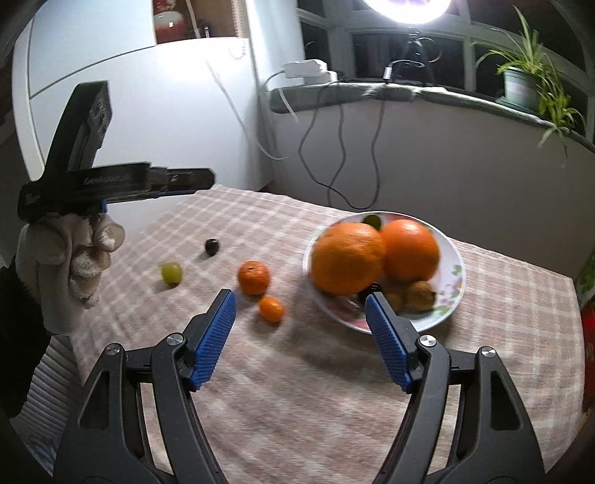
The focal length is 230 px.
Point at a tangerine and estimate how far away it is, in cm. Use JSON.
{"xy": [348, 254], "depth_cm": 18.0}
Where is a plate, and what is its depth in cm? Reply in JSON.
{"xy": [449, 278], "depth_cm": 20.2}
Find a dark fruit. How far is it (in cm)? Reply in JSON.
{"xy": [211, 246], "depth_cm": 31.8}
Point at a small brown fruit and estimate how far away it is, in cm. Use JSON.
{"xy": [420, 296], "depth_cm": 17.9}
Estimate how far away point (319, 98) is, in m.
0.521
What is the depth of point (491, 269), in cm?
22.2
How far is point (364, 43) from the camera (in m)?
0.914
